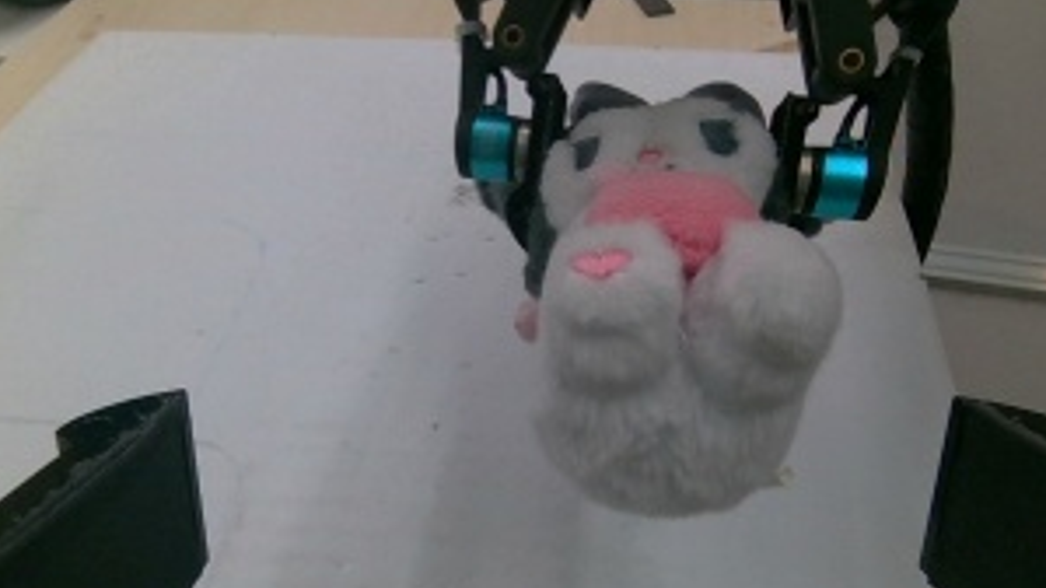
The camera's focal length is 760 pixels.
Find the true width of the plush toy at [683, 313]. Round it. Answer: roughly 5 centimeters
